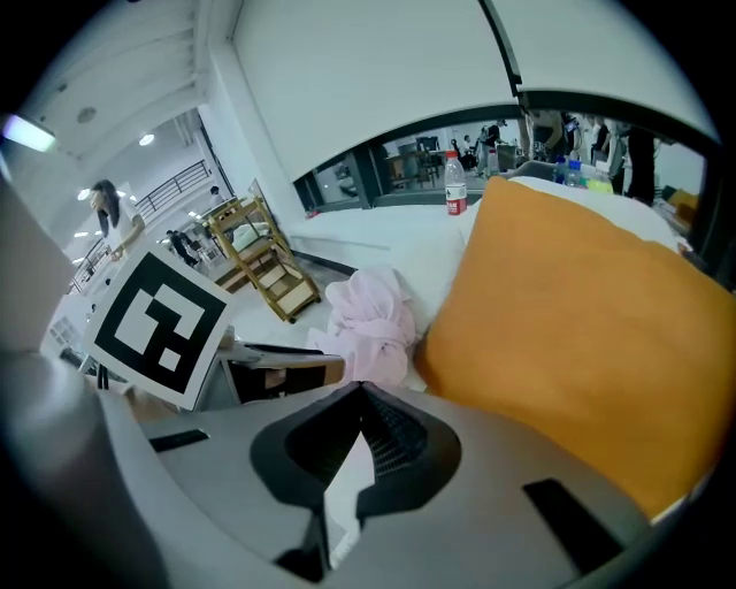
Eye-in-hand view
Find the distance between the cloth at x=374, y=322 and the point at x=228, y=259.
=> 290.4 centimeters
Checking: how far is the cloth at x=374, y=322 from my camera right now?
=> 27.3 centimeters
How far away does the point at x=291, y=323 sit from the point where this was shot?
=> 101.8 centimeters
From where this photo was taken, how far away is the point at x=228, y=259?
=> 220.1 centimeters
